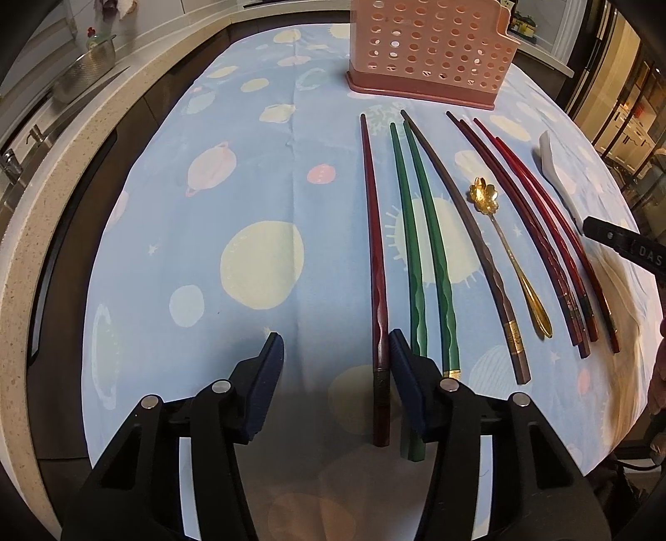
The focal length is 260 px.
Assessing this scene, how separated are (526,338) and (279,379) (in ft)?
0.475

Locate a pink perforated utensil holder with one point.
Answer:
[431,45]

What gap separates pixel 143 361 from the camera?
0.375 feet

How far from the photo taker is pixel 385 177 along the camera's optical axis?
166 millimetres

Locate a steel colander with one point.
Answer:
[85, 72]

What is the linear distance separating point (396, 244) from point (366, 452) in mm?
113

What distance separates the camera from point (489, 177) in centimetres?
17.1

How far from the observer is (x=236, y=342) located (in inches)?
4.78

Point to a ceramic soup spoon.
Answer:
[547,161]

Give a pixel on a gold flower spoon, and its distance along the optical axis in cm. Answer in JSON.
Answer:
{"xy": [505, 246], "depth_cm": 14.6}

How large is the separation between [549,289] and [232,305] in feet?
0.678

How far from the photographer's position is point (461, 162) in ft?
0.578

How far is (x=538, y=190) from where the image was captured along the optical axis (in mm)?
169

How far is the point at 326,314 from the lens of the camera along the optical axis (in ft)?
0.421

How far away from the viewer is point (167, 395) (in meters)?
0.108

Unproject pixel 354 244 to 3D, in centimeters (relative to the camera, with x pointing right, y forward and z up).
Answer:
(1.1, 14.4, 1.4)

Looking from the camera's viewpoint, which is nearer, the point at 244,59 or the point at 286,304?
the point at 286,304

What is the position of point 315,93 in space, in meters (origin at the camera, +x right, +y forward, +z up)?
(-0.019, 0.214, 0.179)

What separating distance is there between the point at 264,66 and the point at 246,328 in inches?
13.17

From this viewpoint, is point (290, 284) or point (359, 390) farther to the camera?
point (290, 284)

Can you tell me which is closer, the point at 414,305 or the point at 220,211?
the point at 414,305
